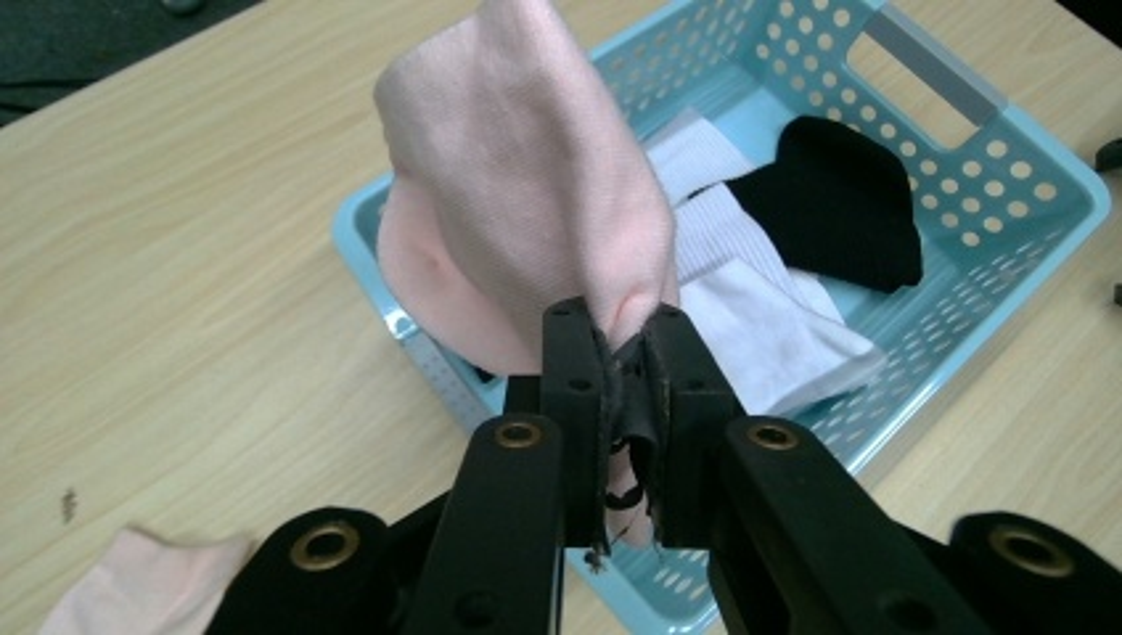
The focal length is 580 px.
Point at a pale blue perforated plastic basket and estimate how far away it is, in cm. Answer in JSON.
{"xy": [736, 59], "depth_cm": 37.1}
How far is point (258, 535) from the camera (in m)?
0.268
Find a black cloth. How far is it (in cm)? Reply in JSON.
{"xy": [826, 199], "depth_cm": 32.6}
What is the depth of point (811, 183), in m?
0.331
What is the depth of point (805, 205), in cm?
32.1
